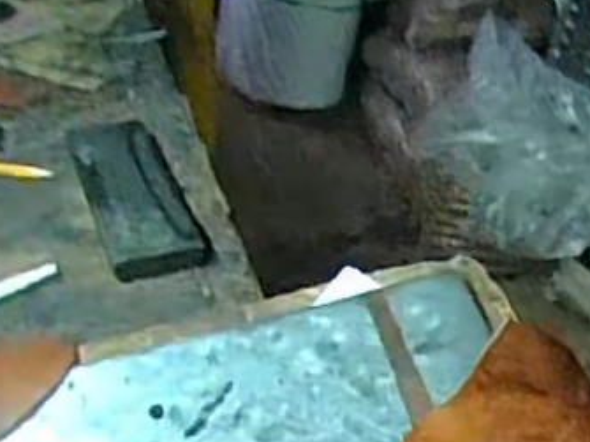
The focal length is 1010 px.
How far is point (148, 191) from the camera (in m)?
0.615
